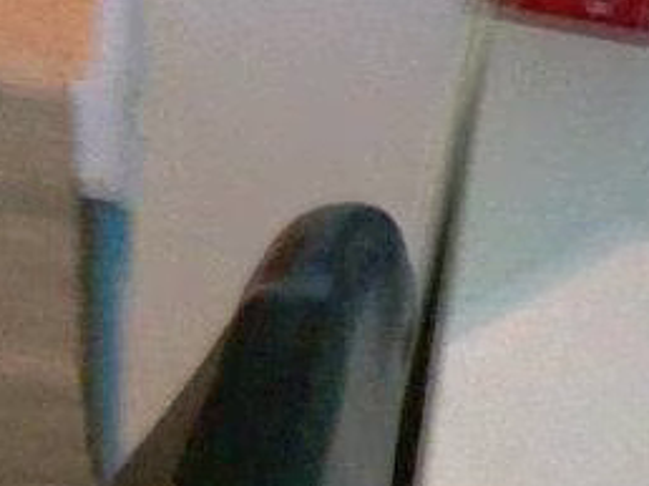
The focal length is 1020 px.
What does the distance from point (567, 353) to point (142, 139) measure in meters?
0.169

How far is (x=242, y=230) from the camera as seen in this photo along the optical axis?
1.105 feet

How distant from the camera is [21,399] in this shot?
0.386m

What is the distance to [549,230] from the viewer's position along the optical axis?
1.569 feet

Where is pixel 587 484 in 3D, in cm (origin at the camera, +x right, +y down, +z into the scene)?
(7.9, 7.3, 30.1)

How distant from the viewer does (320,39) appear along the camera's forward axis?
30.3 centimetres

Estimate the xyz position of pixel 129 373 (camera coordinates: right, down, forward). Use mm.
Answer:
(-65, 44, 371)

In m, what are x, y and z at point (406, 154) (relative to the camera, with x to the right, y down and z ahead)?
(0.025, -0.027, 0.312)

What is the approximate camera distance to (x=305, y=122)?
315 mm

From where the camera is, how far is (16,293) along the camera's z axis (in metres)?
0.364

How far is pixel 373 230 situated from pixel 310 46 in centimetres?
21.4

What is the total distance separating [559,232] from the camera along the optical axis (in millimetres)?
477

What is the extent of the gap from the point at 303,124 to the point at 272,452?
255 millimetres

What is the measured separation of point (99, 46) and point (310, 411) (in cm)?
27.2

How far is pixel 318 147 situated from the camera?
31.8 centimetres

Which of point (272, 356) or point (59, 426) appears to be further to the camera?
point (59, 426)

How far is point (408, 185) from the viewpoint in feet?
1.036

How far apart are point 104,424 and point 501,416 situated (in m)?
0.149

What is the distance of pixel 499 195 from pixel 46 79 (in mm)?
248
